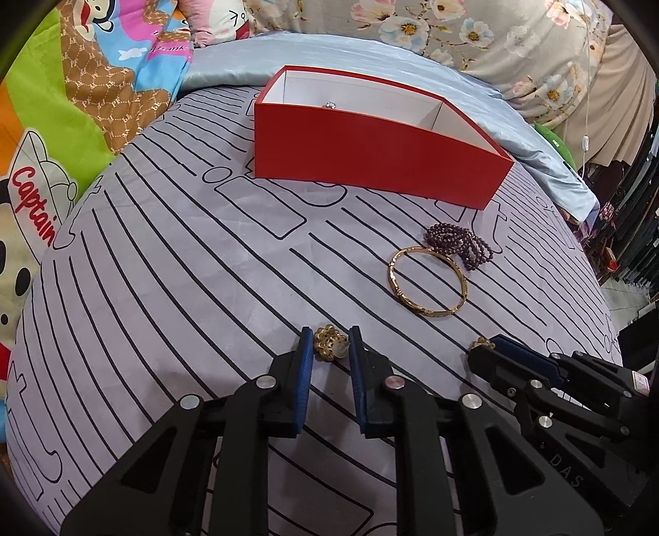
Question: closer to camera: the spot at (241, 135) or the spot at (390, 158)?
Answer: the spot at (390, 158)

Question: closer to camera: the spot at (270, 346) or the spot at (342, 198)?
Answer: the spot at (270, 346)

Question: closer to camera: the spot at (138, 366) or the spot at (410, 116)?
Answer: the spot at (138, 366)

